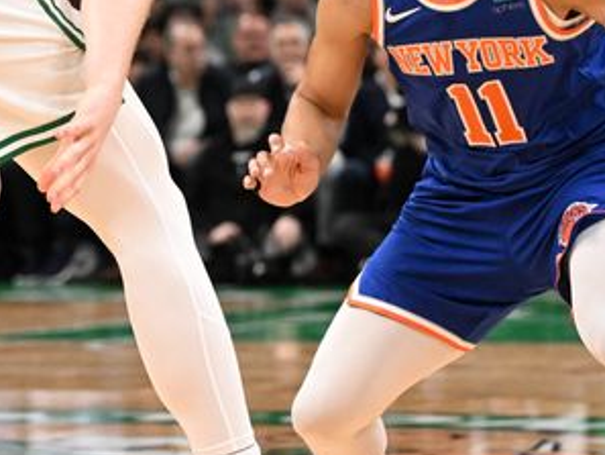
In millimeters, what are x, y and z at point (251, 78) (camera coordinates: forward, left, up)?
(15481, 276, 807)

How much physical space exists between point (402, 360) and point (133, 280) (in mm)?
952

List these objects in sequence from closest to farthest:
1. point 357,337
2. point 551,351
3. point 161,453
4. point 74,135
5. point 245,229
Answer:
point 74,135 → point 357,337 → point 161,453 → point 551,351 → point 245,229

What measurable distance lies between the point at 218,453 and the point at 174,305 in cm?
28

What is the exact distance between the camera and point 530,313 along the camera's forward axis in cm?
1380

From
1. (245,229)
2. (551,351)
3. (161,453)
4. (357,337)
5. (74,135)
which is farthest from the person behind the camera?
(245,229)

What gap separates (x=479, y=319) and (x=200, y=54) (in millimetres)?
10105

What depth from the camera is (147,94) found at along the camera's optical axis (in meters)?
15.8

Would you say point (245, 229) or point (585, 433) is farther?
point (245, 229)

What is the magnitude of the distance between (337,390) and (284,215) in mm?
9708

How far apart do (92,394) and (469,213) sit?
12.2 feet

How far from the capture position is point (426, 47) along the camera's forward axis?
19.0ft

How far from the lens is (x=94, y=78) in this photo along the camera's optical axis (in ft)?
16.1

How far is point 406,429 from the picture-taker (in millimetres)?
8371

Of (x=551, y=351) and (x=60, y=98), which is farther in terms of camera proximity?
(x=551, y=351)

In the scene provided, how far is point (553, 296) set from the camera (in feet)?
49.2

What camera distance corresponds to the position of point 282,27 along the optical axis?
1533 cm

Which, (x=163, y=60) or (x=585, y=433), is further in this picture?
(x=163, y=60)

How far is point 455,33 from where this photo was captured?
575 cm

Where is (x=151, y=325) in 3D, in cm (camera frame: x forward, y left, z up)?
(506, 27, -17)

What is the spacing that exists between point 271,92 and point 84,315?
2.40 metres

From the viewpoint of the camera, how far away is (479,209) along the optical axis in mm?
5923

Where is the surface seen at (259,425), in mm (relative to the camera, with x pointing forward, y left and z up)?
(8434, 126, -582)
